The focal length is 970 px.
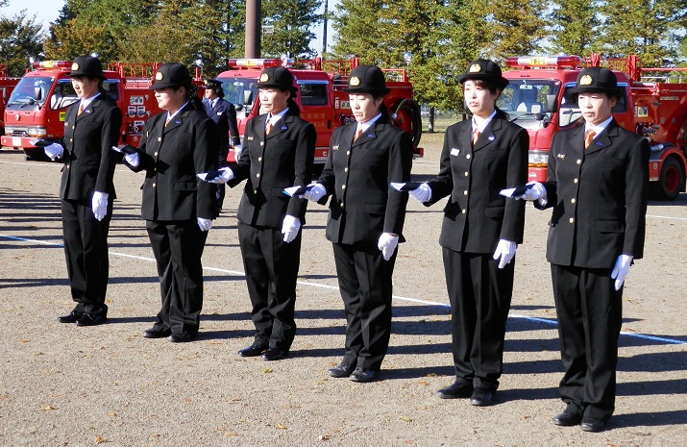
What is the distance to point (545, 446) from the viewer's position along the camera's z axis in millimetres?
5188

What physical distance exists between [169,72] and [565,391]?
3688 millimetres

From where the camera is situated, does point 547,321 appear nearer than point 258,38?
Yes

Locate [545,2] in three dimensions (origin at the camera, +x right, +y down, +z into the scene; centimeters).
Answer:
(1021, -1118, 4884)

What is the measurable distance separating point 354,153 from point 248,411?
6.04 ft

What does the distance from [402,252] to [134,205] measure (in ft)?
21.0

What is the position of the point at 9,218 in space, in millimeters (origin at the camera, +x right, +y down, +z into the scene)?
(-5144, -74, 14852)

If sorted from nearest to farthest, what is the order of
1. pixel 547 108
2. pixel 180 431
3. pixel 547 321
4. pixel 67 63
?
1. pixel 180 431
2. pixel 547 321
3. pixel 547 108
4. pixel 67 63

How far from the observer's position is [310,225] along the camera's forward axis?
14.5m

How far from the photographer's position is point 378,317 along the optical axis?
6414mm

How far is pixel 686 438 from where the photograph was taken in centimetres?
535

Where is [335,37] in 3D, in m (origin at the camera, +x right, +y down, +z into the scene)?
(-0.54, -13.05, 67.56)

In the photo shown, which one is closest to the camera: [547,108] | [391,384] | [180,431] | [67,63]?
[180,431]

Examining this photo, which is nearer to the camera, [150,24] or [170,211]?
[170,211]

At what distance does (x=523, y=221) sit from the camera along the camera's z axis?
5.89 m

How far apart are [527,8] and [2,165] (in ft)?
100

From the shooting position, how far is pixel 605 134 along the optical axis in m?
5.45

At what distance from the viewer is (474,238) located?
5.92 metres

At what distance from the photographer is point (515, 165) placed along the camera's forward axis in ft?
19.1

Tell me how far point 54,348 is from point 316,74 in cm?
1570

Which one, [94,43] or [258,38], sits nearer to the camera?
[258,38]

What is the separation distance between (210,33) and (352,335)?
55.4m

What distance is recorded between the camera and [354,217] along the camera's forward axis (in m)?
6.41
